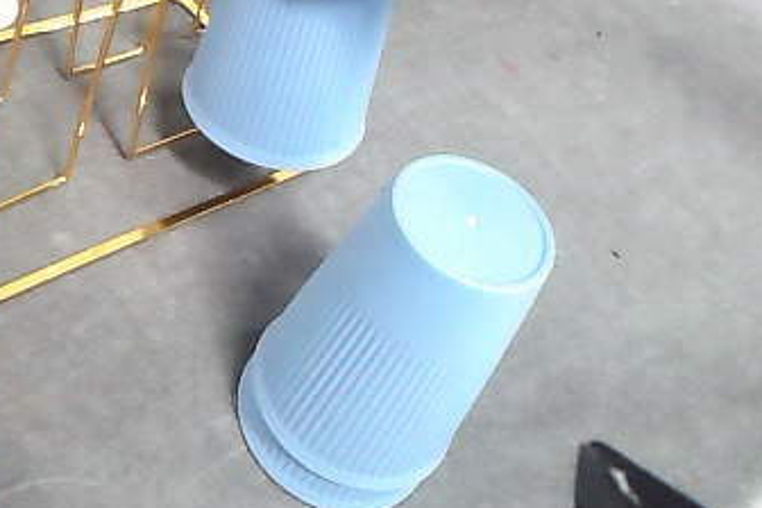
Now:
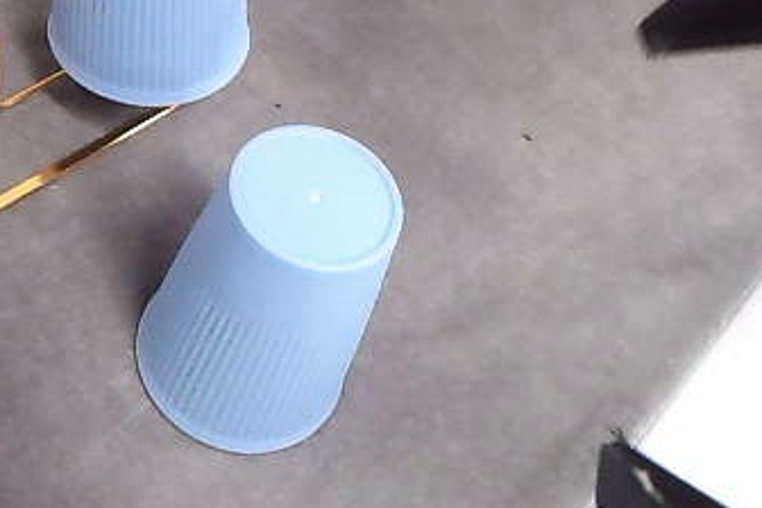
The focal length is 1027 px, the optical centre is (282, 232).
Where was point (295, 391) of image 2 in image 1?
[397, 451]
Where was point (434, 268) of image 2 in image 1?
[521, 363]
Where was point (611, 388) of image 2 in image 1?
hidden
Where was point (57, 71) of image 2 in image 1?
[191, 128]
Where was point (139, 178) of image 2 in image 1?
[252, 237]
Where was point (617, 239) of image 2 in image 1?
[697, 362]
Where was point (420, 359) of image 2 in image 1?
[503, 447]
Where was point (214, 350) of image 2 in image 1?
[327, 399]
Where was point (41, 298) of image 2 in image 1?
[154, 334]
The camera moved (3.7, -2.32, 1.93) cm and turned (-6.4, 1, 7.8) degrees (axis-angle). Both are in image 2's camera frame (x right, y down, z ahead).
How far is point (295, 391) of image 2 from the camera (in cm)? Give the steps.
Same point in image 1: (397, 451)
Lens distortion: small
Without the rotation = (397, 451) rotated by (6.4, -1, -7.8) degrees = (398, 317)
Parallax in x = 398 - 295 = 103 px
Pixels from centre = 398 - 282 = 116 px
Depth = (focal length * move right - pixels from centre * move ahead) / parallax = (1027 * 3.7 - 116 * 1.93) / 103 = (3799.9 - 223.88) / 103 = 3576.02 / 103 = 34.7 cm
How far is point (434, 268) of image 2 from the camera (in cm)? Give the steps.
Same point in image 1: (521, 363)
Lens distortion: small
Without the rotation = (521, 363) rotated by (6.4, -1, -7.8) degrees = (508, 216)
Parallax in x = 508 - 434 = 74 px
Pixels from centre = 508 - 282 = 226 px
Depth = (focal length * move right - pixels from centre * move ahead) / parallax = (1027 * 3.7 - 226 * 1.93) / 74 = (3799.9 - 436.18) / 74 = 3363.72 / 74 = 45.5 cm
